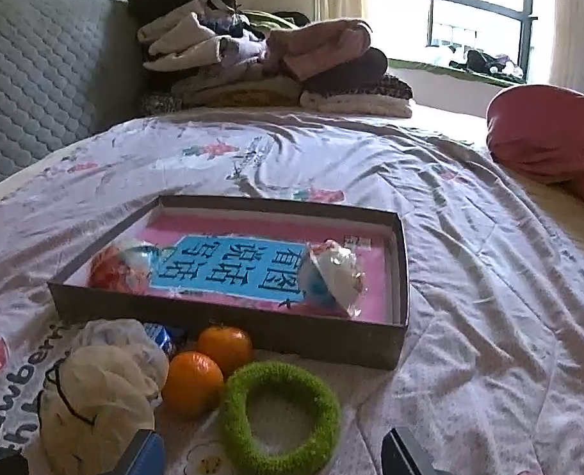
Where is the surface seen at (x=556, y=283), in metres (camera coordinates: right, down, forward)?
(0.298, 0.033, 0.371)

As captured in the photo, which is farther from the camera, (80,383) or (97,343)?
(97,343)

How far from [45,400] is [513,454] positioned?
0.904 ft

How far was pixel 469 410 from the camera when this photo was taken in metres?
0.220

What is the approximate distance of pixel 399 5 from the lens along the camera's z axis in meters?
2.973

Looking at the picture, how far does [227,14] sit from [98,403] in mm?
1636

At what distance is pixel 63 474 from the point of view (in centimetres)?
15.3

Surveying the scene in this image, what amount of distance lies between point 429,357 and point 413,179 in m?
0.437

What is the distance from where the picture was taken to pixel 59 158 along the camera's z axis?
2.673 feet

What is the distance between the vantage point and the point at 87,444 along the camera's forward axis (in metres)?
0.156

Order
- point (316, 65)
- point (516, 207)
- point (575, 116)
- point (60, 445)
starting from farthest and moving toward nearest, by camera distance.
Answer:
point (316, 65), point (575, 116), point (516, 207), point (60, 445)

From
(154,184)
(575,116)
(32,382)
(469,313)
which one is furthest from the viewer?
(575,116)

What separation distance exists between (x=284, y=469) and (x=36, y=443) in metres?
0.166

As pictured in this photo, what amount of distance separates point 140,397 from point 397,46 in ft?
11.498

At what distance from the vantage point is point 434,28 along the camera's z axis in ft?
9.949

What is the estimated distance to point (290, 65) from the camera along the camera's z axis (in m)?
1.286

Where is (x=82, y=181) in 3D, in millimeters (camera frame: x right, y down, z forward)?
(-375, -120, 647)

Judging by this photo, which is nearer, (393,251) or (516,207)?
(393,251)

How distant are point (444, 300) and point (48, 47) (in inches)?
48.46

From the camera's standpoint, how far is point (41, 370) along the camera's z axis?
24.7 cm

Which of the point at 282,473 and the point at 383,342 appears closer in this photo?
the point at 282,473

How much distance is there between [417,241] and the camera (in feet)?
1.479

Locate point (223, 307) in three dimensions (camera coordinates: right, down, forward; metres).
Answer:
(-0.048, 0.048, 0.268)
